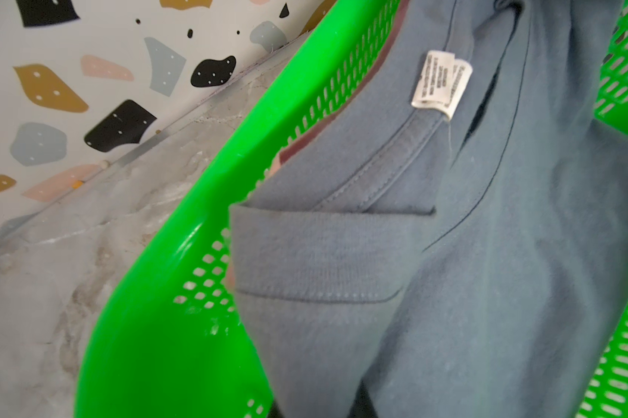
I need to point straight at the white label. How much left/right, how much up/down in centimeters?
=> 4.8 cm right; 9.2 cm up.
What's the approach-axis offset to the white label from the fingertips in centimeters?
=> 5.6 cm.
